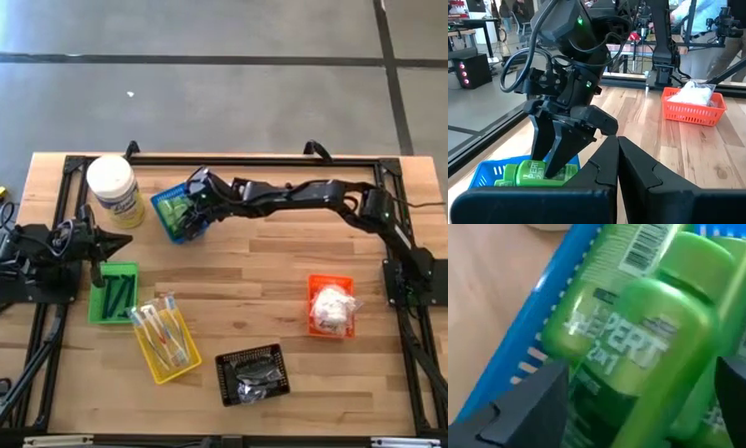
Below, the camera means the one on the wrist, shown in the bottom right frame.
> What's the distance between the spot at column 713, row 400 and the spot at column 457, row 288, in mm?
187 mm
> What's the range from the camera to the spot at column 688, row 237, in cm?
11.7 cm
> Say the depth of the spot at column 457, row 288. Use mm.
239 mm
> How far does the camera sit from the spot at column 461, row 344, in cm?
22.1 cm
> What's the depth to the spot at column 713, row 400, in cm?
12.2 cm
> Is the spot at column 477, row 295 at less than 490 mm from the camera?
Yes
